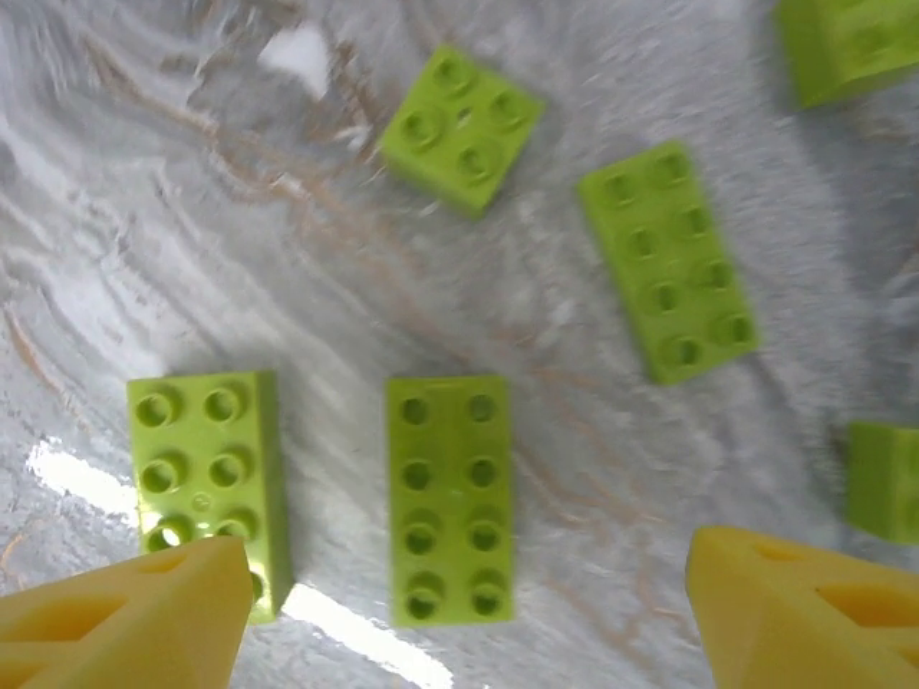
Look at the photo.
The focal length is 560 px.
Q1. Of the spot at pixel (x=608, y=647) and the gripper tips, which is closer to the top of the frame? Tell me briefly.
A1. The gripper tips are closer to the top edge than the spot at pixel (x=608, y=647).

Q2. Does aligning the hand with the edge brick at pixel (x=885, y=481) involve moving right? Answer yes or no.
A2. Yes

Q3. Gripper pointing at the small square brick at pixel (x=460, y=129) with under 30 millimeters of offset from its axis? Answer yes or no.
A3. No

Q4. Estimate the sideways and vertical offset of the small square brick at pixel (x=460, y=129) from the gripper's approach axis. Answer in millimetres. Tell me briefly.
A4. You'd move 1 millimeter left and 61 millimeters up.

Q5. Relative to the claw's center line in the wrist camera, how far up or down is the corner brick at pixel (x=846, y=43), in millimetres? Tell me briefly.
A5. Looks like 81 millimeters up.

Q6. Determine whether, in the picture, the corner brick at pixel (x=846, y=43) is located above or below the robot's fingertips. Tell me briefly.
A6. In the picture, the corner brick at pixel (x=846, y=43) is above the robot's fingertips.

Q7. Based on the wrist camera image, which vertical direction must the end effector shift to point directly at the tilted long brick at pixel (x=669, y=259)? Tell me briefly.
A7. In the picture, up.

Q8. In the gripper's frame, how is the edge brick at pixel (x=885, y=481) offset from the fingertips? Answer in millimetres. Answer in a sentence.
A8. The gripper should go 117 millimeters right, 29 millimeters down and 54 millimeters forward.

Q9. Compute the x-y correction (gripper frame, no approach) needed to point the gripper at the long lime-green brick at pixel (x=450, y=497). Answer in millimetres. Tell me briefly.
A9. The gripper should go 4 millimeters left and 23 millimeters down.

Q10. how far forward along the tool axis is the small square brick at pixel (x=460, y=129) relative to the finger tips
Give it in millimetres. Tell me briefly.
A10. Approx. 82 millimeters.

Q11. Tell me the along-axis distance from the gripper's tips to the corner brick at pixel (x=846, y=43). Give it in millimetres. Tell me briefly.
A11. Still 99 millimeters.

